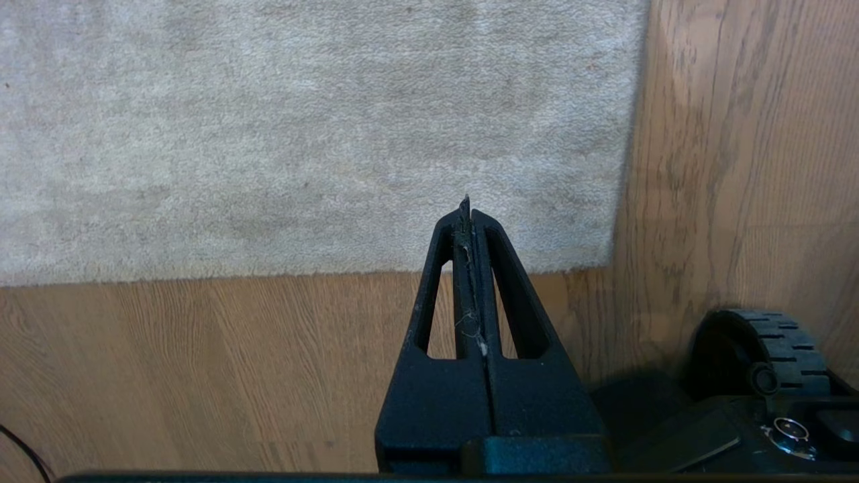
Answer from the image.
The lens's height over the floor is 0.47 m.
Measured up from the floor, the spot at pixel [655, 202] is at 0.00 m.
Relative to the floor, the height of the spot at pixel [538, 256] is 0.02 m.
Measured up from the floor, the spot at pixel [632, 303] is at 0.00 m.
